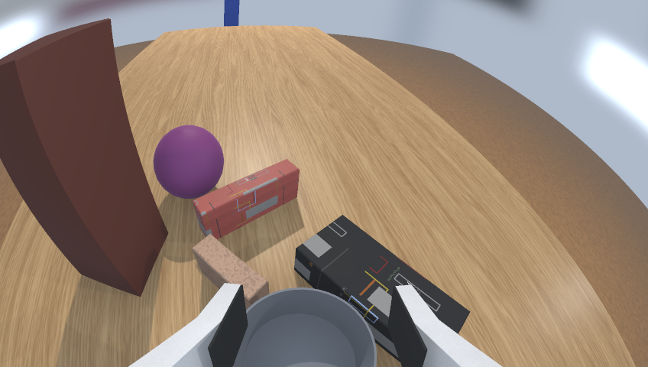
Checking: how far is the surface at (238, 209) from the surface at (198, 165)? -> 4.8 cm.
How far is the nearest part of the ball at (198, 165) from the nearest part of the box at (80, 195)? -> 2.5 cm.
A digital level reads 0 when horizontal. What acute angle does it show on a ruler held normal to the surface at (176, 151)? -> 53°.
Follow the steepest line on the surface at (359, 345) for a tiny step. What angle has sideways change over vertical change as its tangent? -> 5°.
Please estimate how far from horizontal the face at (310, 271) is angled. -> 90°.
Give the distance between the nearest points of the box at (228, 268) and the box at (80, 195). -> 4.2 cm.
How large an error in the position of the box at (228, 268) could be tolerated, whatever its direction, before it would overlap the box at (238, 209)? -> 1.7 cm.
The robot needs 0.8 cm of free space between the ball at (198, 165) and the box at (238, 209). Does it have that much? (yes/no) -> Yes.
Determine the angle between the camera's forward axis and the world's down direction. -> 49°.
